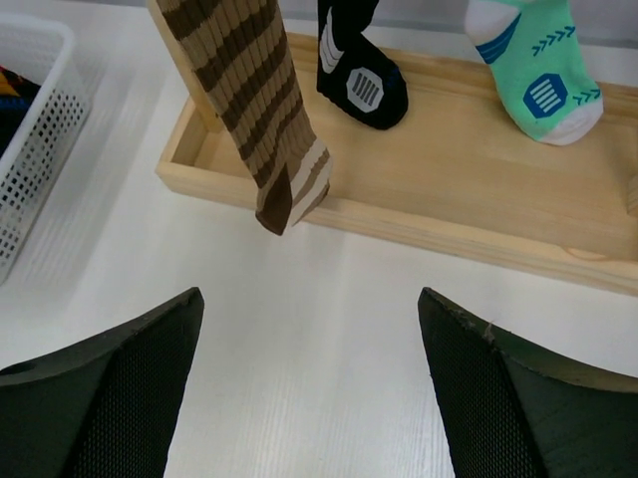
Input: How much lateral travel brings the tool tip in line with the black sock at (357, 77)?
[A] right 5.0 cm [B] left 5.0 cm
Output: A
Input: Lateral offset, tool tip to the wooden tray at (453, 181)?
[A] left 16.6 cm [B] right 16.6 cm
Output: B
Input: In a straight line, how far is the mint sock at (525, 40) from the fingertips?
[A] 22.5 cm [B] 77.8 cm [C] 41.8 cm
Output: C
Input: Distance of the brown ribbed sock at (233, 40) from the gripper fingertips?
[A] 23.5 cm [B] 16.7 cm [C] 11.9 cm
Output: C
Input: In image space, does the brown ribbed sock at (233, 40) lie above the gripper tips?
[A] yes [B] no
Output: A
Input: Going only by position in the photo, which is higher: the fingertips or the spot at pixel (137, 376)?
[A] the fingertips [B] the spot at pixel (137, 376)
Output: A
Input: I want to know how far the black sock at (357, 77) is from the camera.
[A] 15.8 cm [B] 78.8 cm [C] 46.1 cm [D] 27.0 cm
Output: C
